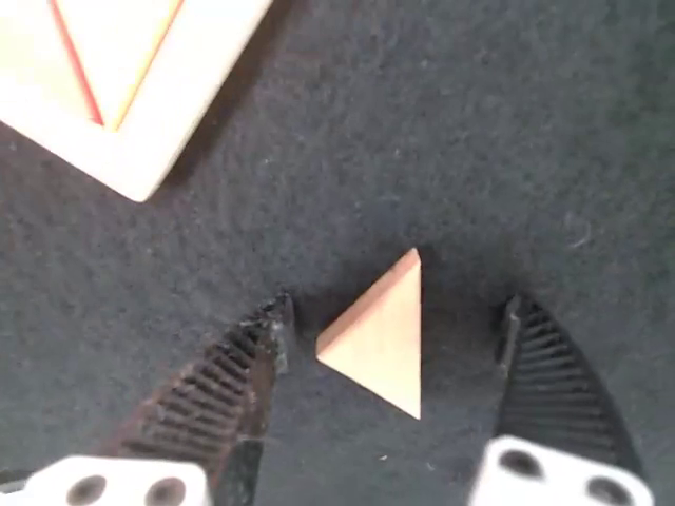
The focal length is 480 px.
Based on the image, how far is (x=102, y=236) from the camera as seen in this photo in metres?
0.111

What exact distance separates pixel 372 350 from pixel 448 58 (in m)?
0.068

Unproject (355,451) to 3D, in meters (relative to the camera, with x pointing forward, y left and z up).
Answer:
(0.143, -0.007, -0.061)

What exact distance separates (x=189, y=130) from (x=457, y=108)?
5.2cm

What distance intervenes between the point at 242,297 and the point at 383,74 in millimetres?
61

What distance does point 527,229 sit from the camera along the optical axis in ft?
0.347

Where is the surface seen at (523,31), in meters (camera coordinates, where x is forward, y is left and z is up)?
(0.087, -0.035, 0.039)

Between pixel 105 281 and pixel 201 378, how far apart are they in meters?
0.041

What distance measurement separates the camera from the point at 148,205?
0.107m

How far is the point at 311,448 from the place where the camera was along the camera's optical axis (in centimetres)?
14.3

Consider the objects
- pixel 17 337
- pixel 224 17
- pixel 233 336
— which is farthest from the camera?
pixel 17 337

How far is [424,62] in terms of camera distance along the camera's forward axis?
90 mm

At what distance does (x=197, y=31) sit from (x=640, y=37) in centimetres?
7.9

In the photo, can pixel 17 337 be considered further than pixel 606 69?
Yes

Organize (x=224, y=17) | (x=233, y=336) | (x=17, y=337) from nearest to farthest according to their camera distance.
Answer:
(x=224, y=17) < (x=233, y=336) < (x=17, y=337)

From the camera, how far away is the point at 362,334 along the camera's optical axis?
116 millimetres

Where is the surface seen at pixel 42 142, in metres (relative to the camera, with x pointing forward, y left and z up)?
(0.094, 0.057, 0.020)

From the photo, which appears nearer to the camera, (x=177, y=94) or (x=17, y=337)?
(x=177, y=94)

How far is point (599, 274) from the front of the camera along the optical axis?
0.111m

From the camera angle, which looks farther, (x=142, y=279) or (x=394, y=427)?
(x=394, y=427)

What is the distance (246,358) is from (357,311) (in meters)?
0.030

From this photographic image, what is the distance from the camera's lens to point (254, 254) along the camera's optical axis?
112mm

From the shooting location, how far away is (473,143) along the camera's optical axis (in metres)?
0.097
